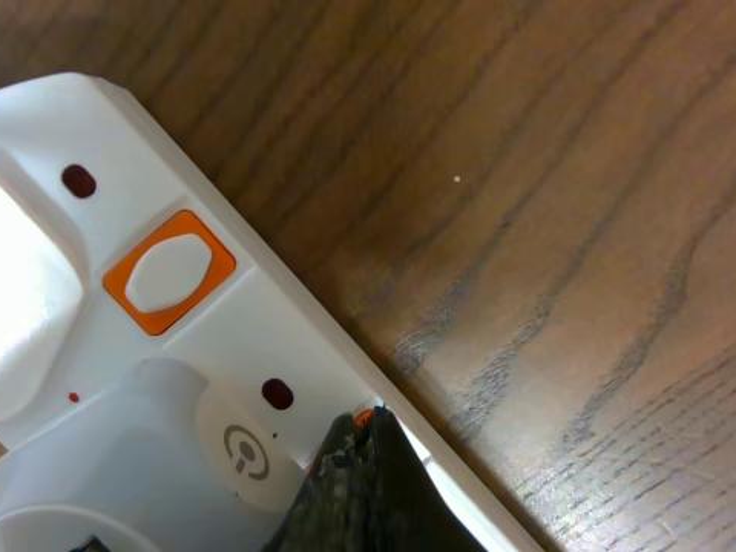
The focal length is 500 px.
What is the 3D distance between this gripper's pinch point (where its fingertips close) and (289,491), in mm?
16

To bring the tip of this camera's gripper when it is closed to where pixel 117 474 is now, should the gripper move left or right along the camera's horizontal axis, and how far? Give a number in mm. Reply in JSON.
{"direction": "left", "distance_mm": 30}

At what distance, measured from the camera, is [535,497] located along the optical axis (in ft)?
0.421

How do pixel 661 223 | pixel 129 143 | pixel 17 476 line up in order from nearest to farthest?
pixel 17 476
pixel 129 143
pixel 661 223

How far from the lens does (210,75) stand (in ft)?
0.362

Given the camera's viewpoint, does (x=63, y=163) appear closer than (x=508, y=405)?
Yes

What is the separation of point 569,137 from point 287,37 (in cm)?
6.6

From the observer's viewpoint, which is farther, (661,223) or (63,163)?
(661,223)

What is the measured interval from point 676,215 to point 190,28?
0.117m

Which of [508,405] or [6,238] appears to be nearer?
[6,238]

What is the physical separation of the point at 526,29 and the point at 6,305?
0.120 m

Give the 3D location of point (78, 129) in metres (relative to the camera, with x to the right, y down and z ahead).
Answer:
(-0.055, -0.028, 0.091)

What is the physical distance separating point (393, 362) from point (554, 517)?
5.9 cm

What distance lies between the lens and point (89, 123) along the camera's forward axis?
0.092m

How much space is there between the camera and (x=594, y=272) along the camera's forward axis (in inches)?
4.63

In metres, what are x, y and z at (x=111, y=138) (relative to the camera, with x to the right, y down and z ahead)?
(-0.050, -0.027, 0.093)

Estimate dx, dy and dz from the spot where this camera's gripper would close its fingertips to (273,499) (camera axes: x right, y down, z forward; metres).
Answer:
(-0.009, 0.000, -0.019)

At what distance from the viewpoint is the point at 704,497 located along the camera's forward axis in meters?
0.127

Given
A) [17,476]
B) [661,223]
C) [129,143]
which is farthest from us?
[661,223]

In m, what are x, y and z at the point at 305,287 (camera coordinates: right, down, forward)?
(-0.015, 0.003, 0.115)

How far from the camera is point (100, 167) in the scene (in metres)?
0.092

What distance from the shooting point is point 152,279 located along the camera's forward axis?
0.309 ft

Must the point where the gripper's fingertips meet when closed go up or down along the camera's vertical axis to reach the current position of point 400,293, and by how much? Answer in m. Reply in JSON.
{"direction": "up", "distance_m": 0.030}

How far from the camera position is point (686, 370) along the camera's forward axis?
4.79 inches

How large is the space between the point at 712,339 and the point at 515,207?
0.056 metres

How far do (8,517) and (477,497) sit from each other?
92mm

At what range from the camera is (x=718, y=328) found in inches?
4.72
